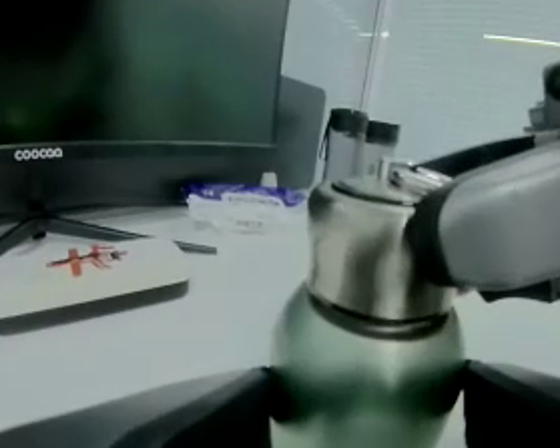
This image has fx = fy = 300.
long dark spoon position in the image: not found
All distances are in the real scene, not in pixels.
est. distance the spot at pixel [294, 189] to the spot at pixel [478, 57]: 58.1 centimetres
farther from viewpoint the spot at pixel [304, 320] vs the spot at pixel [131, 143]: the spot at pixel [131, 143]
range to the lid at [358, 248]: 6.2 centimetres
